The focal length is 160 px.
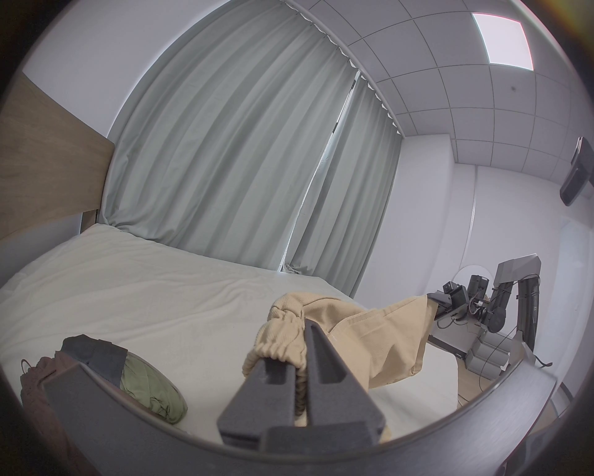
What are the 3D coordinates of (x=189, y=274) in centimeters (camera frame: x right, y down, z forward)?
(-52.4, 17.4, 68.6)

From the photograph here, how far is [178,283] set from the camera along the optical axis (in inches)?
22.15

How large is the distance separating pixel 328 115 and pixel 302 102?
1.106ft

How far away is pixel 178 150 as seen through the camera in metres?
0.770

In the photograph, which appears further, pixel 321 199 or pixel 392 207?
pixel 392 207

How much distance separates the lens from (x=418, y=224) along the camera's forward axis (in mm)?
1832

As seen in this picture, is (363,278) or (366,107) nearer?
(366,107)

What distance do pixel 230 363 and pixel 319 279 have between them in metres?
1.382

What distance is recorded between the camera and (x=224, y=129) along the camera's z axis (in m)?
0.876

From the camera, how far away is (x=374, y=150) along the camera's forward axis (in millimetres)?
1761

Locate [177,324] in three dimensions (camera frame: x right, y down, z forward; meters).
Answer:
(-0.347, 0.250, 0.365)

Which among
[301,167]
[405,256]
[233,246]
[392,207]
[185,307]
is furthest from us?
[392,207]

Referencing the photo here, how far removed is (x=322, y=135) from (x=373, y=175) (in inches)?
35.65

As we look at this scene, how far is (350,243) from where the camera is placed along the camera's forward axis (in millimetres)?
1883

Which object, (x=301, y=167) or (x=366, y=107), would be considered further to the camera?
(x=366, y=107)

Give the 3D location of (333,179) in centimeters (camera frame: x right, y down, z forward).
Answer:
(35.1, -56.5, 146.5)

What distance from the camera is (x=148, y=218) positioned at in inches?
30.32

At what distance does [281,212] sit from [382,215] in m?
1.604

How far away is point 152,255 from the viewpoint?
654mm

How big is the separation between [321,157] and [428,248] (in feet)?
5.724

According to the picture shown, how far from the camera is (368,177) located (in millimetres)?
1789

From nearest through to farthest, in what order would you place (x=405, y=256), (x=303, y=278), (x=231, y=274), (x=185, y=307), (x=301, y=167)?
(x=185, y=307) → (x=231, y=274) → (x=301, y=167) → (x=303, y=278) → (x=405, y=256)

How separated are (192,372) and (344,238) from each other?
1.819m
